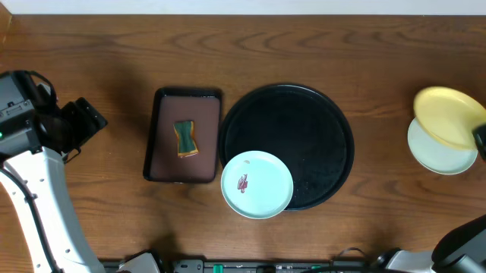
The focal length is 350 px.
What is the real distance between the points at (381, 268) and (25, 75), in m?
0.724
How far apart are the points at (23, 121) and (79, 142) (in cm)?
18.2
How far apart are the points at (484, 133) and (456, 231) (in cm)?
31.5
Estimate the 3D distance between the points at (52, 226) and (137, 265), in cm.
25.1
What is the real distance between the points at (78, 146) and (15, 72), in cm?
16.7
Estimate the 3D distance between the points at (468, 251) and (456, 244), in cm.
2.0
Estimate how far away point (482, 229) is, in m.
0.422
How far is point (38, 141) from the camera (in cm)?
43.1
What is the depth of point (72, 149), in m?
0.617
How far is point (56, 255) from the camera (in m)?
0.391
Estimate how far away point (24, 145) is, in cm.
42.9
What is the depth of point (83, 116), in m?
0.614
